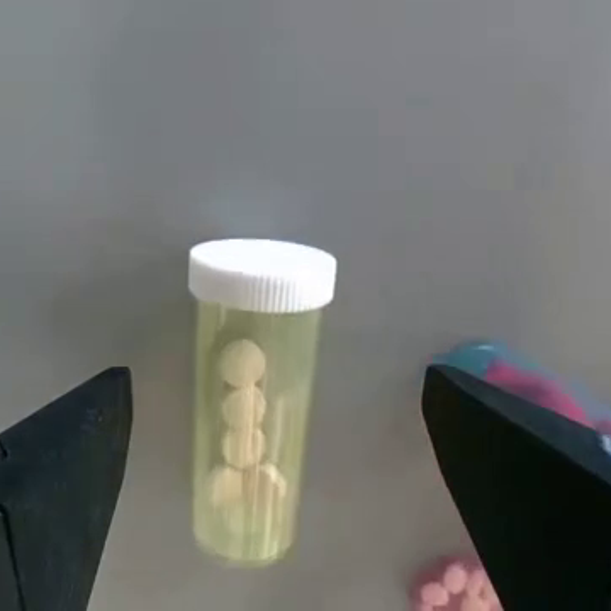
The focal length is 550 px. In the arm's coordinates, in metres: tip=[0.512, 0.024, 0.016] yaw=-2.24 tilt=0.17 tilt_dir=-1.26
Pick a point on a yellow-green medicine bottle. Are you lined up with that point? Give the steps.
Yellow-green medicine bottle: pixel (252, 416)
Where the gripper would land: (293, 395)
Offset right in the image: about -0.008 m
Offset up in the image: about -0.004 m
Image right, in the arm's axes = (cos(yaw), sin(yaw)) = (cos(-2.24), sin(-2.24)) = (-0.620, -0.784)
Image up, in the arm's axes = (-sin(yaw), cos(yaw)) = (0.784, -0.620)
Move = offset right * image right + offset up * image up = -0.008 * (-0.620, -0.784) + (-0.004) * (0.784, -0.620) = (0.002, 0.009) m
Goal = tip + move = (0.512, 0.024) + (0.002, 0.009) = (0.514, 0.033) m
Length of the move = sqrt(0.002^2 + 0.009^2) = 0.009 m
Lined up (within 0.02 m)? 0.009 < 0.02, so yes
